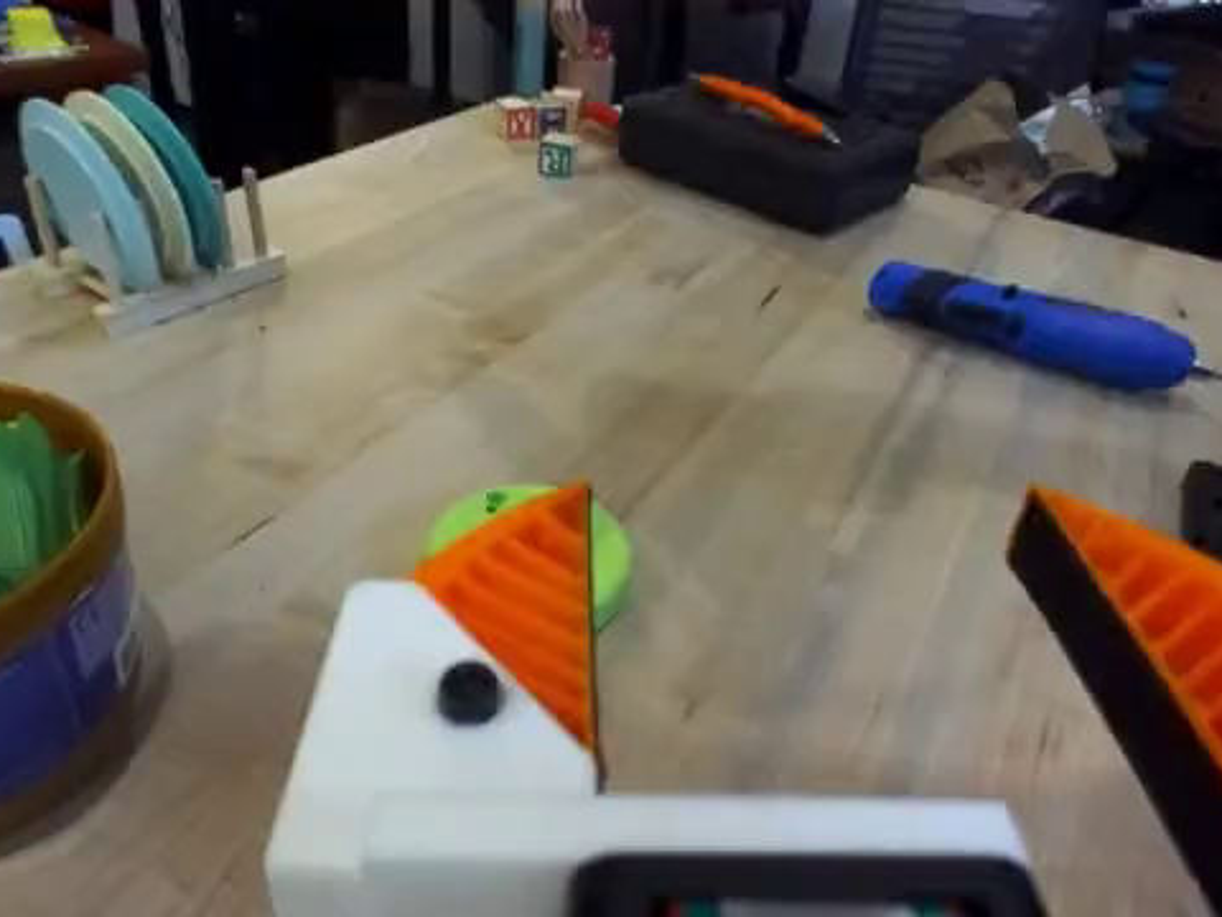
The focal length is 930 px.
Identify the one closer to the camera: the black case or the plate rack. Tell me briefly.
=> Should be the plate rack.
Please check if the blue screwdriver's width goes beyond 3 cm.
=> Yes.
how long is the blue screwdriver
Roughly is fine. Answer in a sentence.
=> I'd put the blue screwdriver at 24 cm.
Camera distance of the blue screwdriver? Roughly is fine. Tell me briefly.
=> Looks like 61 cm.
